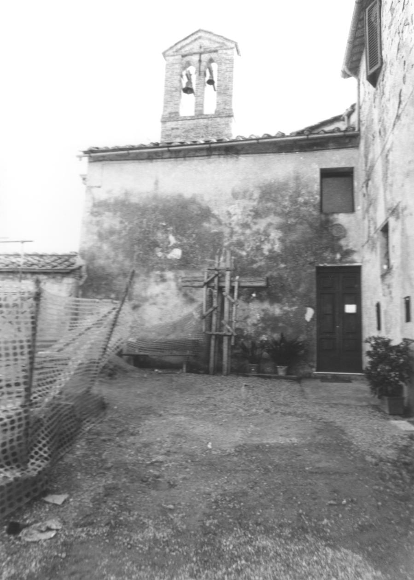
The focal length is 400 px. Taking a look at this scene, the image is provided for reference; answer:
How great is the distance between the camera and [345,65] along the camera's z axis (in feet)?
28.3

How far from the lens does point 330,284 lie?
8359 mm

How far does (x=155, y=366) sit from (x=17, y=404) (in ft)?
19.3

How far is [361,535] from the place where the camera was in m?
2.47

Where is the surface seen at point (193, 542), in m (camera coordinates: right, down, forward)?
(-0.08, 1.50, 2.37)

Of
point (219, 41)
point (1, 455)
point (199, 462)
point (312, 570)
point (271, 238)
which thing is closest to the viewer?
point (312, 570)

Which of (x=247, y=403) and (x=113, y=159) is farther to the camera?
(x=113, y=159)

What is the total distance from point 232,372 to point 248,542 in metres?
5.91

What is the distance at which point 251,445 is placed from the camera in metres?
3.84

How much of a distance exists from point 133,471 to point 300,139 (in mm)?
7738

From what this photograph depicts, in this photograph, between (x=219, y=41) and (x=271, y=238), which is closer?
(x=271, y=238)

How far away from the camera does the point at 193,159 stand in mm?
9359

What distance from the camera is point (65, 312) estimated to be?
3727mm

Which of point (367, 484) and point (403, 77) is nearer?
point (367, 484)

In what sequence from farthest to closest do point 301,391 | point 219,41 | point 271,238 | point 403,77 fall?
point 219,41 > point 271,238 > point 301,391 > point 403,77

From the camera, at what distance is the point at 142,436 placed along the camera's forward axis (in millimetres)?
4012

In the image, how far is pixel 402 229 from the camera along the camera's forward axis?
5484 millimetres

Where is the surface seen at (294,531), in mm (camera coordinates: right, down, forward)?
(546, 1503, 2479)

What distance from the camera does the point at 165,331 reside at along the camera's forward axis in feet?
26.6

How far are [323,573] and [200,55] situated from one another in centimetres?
1468

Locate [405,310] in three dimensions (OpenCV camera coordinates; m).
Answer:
(2.64, 0.27, 5.32)

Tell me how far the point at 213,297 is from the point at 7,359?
5.43m

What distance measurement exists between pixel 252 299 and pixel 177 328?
5.64ft
